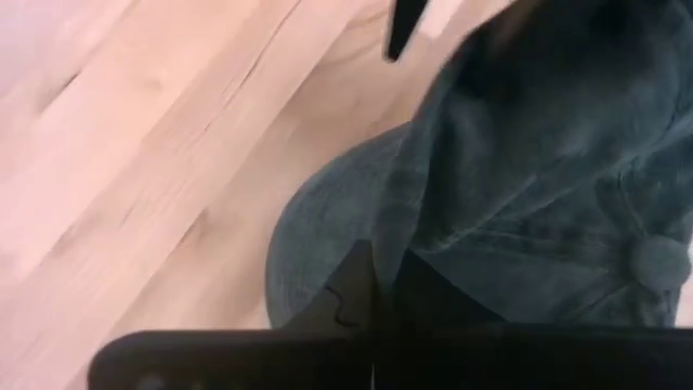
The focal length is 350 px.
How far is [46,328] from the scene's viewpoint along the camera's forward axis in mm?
167

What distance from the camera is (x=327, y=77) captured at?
0.201 m

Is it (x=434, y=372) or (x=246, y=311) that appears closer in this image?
(x=434, y=372)

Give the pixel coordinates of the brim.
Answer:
(324, 226)

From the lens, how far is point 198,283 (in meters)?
0.179

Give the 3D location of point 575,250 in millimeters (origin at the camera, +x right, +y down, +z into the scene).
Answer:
(109, 25, 164)

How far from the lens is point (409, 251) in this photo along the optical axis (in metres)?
0.095

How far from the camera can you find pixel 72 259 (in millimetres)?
172

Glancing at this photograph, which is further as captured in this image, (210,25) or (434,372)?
(210,25)

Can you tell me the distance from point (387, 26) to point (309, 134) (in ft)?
0.274

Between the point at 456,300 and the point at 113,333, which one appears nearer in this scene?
the point at 456,300

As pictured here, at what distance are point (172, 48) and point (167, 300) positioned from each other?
0.135 m

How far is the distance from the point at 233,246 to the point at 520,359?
16.5 cm

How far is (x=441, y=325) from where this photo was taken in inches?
2.36

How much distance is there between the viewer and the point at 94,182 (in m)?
0.177

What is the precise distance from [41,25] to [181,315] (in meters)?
0.169

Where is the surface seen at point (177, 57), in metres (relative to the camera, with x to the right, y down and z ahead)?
(-0.092, -0.076, 0.191)

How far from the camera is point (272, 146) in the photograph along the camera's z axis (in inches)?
7.55
